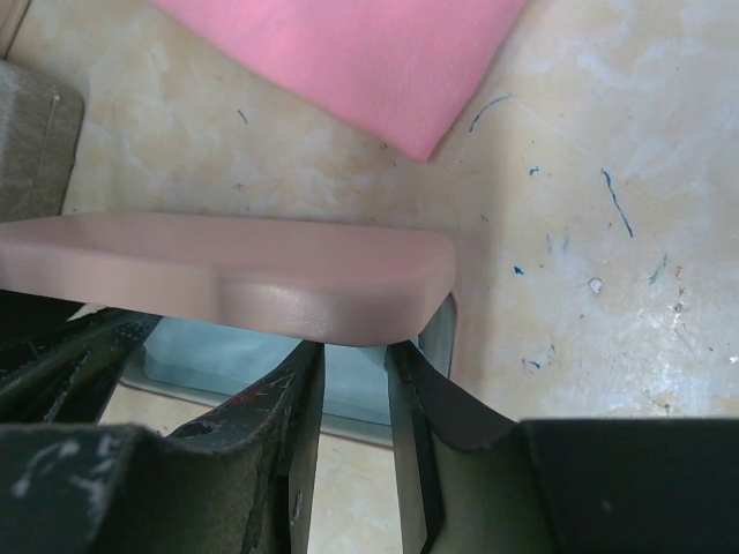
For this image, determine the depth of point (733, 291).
0.142 meters, roughly.

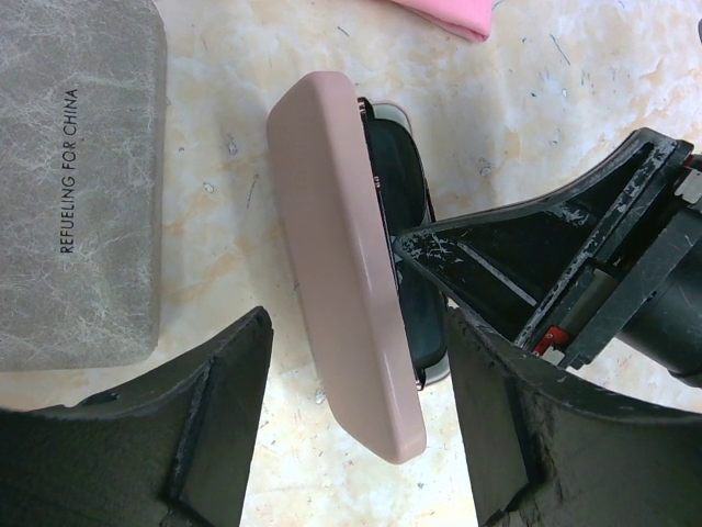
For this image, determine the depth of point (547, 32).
0.283 meters, roughly.

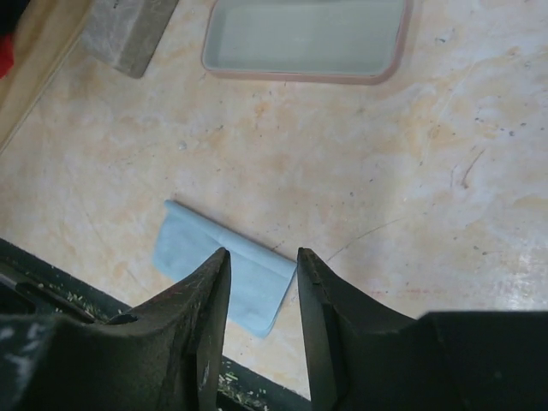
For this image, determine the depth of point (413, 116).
0.230 meters, roughly.

